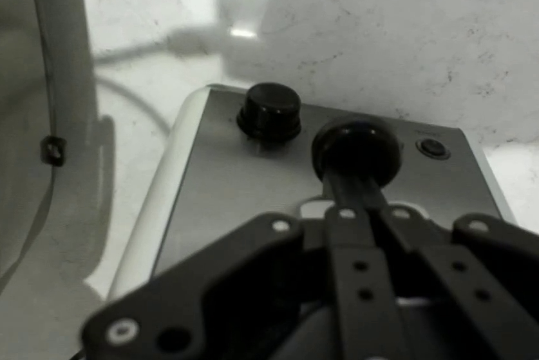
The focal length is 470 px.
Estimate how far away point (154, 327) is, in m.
0.086
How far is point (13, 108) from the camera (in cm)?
19.5
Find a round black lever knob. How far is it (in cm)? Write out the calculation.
Position in the image: (270, 111)
Edges: (239, 112), (299, 112)
Apparent span = 299 − 239 = 60 px
True span ≈ 2.6 cm
Distance from the camera = focal length × true span ÷ apparent span = 470 × 2.6 ÷ 60 = 20.4 cm
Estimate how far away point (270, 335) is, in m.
0.115
